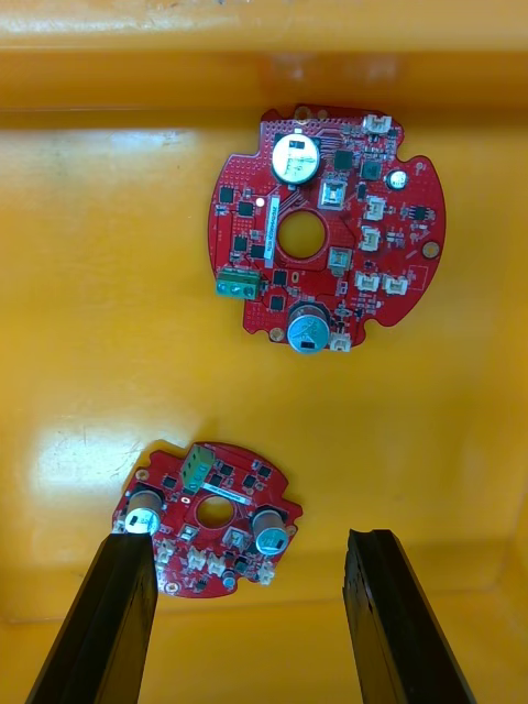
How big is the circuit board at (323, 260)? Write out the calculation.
Actual span ≈ 8.8 cm
Edges: (315, 351), (338, 108)
Span in pixels = √((338 − 315)² + (351 − 108)²) = 244 px
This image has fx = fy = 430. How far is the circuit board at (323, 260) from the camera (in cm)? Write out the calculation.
Distance from the camera = focal length × actual span / span in pixels = 430 × 8.8 / 244 = 15.5 cm
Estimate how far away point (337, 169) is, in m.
0.159
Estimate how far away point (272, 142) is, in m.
0.156
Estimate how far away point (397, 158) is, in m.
0.156
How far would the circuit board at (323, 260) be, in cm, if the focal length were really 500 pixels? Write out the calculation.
Distance from the camera = focal length × actual span / span in pixels = 500 × 8.8 / 244 = 18.0 cm
